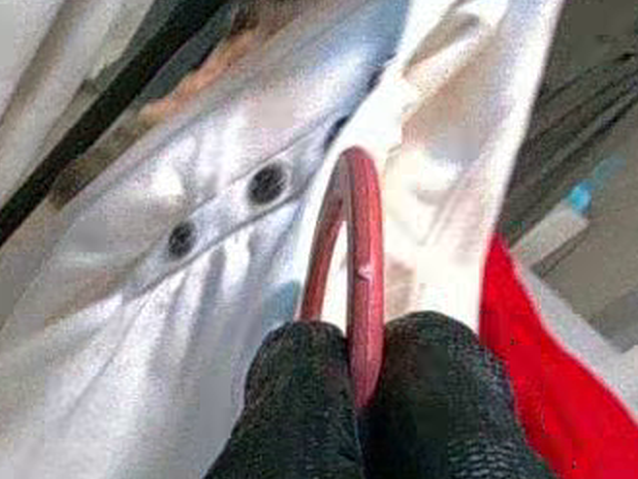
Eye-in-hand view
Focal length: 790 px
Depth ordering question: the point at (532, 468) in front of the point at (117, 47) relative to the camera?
Yes.
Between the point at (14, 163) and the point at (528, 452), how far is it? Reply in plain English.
I get 788mm.
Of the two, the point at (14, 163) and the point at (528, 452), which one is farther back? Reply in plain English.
The point at (14, 163) is farther.
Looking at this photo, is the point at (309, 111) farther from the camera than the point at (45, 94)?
No.
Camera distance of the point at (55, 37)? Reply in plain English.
It's about 712mm away.
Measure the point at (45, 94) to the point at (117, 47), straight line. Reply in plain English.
It's about 93mm.
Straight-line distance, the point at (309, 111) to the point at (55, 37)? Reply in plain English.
Roughly 575mm.
